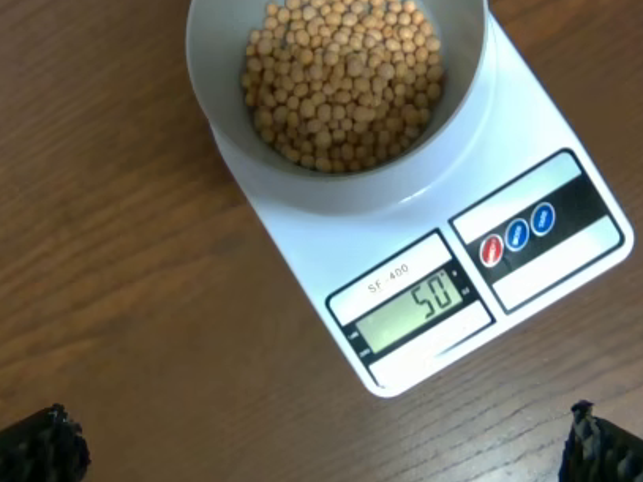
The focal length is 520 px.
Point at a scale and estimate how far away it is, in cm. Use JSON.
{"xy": [433, 255], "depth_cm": 25.4}
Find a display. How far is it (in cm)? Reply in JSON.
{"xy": [422, 304], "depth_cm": 25.6}
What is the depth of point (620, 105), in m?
0.262
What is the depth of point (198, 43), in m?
0.209
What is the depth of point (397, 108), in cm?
23.4
